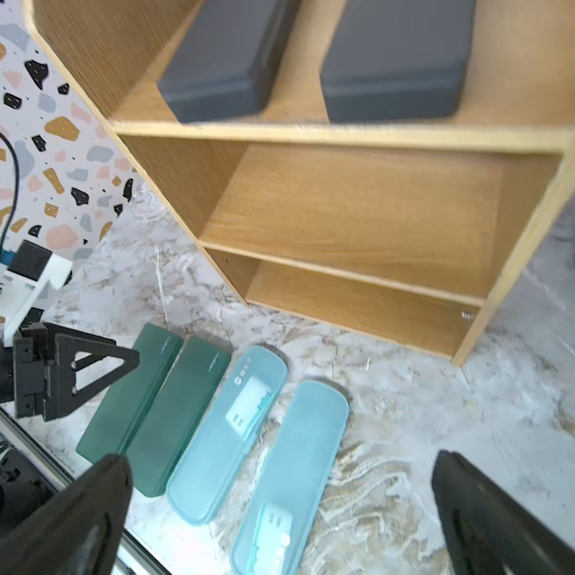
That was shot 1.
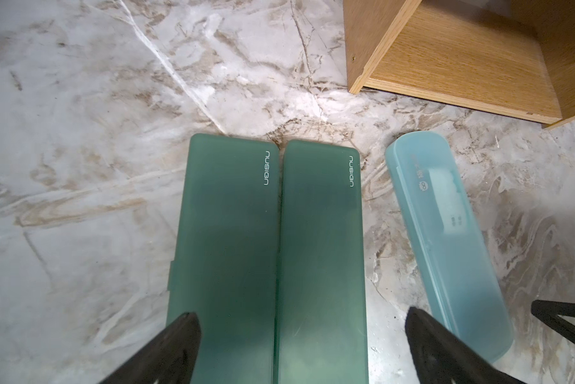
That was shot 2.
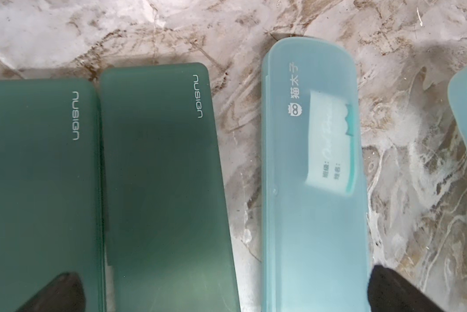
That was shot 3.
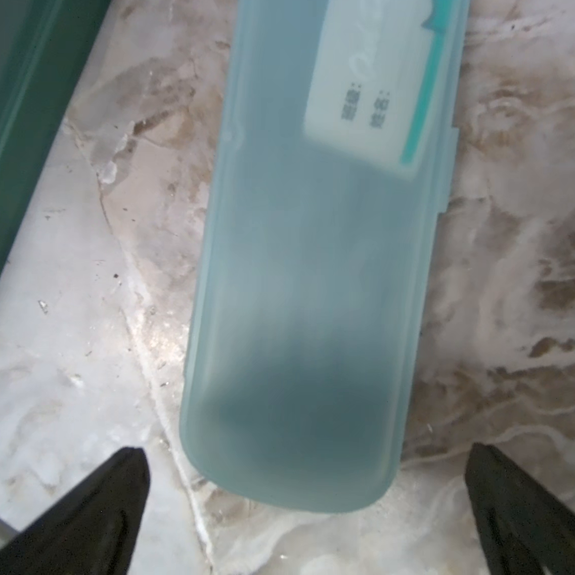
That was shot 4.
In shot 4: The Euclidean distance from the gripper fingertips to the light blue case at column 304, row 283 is 50 millimeters.
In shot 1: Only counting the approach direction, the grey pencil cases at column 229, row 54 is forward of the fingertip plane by 173 millimeters.
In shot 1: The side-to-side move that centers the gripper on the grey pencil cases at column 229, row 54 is 36 millimeters left.
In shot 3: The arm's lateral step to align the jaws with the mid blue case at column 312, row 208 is 58 millimeters right.
